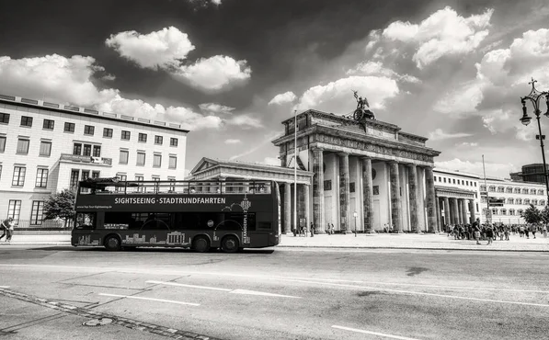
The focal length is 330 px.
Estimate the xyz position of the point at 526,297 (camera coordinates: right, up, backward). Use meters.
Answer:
(5.70, -2.88, -7.35)

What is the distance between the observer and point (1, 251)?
1844 centimetres

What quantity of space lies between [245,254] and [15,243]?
2009 centimetres

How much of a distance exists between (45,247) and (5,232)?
27.2ft

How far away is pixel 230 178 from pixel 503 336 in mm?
34247

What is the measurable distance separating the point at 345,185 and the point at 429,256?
33.7m

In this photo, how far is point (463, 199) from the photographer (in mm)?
79242

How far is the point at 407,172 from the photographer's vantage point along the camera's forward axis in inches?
2452

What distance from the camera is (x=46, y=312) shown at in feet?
20.4

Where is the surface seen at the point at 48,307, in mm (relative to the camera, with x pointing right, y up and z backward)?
(-4605, -2800, -6628)

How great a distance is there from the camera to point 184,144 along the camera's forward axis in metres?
54.1

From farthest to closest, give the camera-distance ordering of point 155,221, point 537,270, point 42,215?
1. point 42,215
2. point 155,221
3. point 537,270

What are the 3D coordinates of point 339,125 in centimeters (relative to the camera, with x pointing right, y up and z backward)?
(1052, 717, -5236)

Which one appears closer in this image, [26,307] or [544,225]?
[26,307]

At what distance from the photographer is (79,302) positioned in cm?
698

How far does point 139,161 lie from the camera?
4966 cm

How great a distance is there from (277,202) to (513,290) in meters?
12.6

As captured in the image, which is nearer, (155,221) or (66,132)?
(155,221)

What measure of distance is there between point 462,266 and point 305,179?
33460 mm

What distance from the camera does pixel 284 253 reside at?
18452 mm

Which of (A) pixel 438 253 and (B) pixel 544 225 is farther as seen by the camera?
(B) pixel 544 225

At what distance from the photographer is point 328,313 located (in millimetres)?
6053

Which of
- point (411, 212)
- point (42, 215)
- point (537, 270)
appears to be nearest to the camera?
point (537, 270)
